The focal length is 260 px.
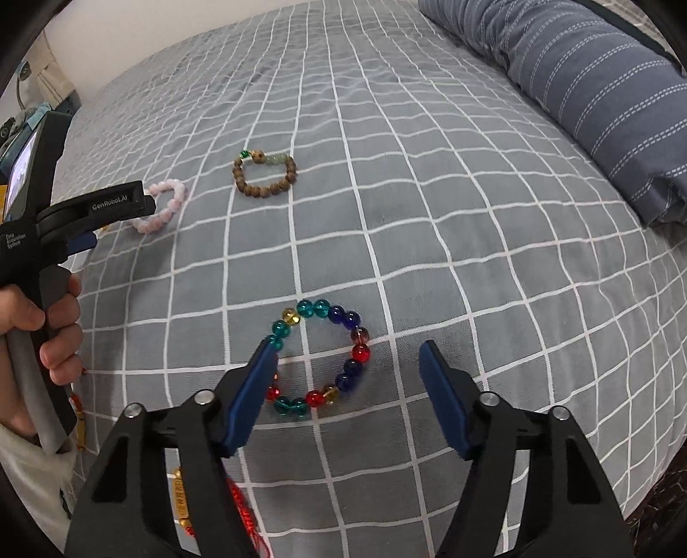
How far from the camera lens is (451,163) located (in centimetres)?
20.0

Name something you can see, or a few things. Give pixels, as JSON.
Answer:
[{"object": "pink bracelet", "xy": [161, 206]}, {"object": "multicoloured bead bracelet", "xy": [322, 358]}, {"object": "striped blue pillow", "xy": [601, 94]}, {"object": "red cord bracelet", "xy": [240, 506]}]

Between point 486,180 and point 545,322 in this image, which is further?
point 486,180

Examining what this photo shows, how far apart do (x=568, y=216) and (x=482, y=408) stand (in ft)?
0.65

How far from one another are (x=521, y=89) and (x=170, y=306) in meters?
0.57

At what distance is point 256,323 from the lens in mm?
151

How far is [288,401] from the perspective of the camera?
13.2cm

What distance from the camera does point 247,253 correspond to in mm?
172

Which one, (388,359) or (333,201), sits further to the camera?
(333,201)

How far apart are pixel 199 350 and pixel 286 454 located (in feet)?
0.27

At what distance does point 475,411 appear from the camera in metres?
0.07

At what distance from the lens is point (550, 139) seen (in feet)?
0.72

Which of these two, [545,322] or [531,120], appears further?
[531,120]

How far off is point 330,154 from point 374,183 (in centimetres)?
5.4

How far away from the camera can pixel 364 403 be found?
0.13 m

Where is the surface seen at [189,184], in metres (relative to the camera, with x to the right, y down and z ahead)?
(-0.157, -0.093, 0.212)

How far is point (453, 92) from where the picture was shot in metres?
0.28

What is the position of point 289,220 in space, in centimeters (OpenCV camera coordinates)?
(-4.4, -4.2, 18.2)
